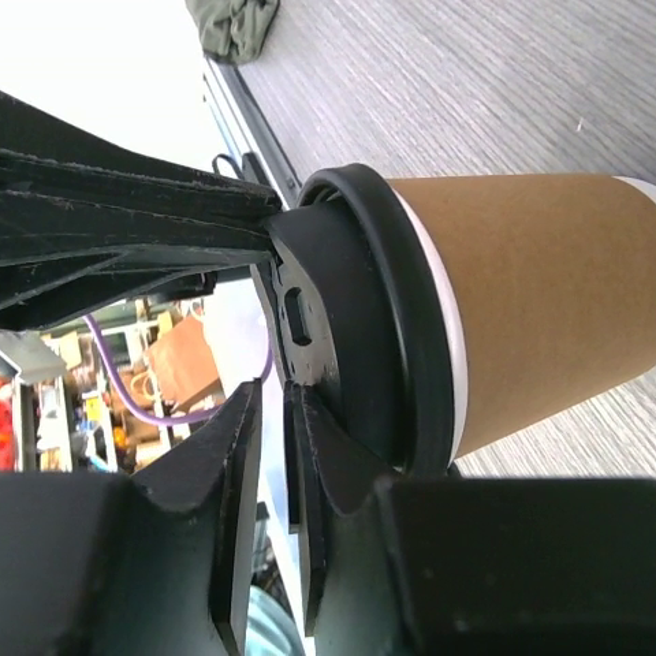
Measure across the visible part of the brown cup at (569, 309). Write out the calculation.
Physical span ≈ 5.8 cm
Edge pixels: (538, 175), (590, 396)
Span in pixels = √((590 - 538)² + (396 - 175)²) = 227 px
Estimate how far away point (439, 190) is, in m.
0.122
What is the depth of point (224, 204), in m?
0.130
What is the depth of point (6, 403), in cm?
375.7
